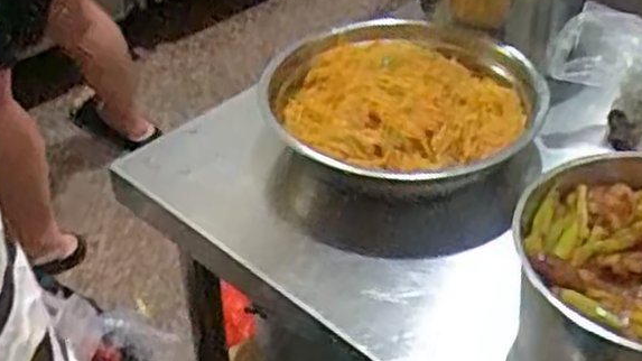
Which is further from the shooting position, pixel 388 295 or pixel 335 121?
pixel 335 121

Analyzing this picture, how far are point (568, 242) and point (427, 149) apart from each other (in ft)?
0.573

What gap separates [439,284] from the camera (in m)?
0.671

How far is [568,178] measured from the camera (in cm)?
64.8

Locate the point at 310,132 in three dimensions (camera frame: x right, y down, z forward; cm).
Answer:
(-0.9, -4.3, 77.7)

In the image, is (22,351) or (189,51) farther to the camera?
(189,51)

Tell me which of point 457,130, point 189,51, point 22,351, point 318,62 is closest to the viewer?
point 22,351

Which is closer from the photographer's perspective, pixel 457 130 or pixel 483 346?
pixel 483 346

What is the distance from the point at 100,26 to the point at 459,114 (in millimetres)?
1296

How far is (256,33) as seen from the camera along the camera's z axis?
2380 mm

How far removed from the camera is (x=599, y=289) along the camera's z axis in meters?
0.578

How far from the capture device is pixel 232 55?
2400 mm

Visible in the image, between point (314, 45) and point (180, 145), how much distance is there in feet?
0.531

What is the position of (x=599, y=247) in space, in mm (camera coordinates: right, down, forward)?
(198, 48, 602)

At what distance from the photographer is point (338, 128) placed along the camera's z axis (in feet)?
2.478

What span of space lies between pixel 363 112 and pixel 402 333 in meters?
0.211

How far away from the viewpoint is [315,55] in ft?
2.744

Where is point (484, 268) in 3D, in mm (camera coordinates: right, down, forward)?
(128, 69, 671)

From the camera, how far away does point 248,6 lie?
93.80 inches

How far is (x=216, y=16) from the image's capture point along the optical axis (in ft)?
7.859

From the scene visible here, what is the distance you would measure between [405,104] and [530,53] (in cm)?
16.0

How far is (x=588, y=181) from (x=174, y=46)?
1937 mm

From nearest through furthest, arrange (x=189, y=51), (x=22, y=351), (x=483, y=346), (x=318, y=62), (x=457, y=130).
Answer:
(x=22, y=351), (x=483, y=346), (x=457, y=130), (x=318, y=62), (x=189, y=51)
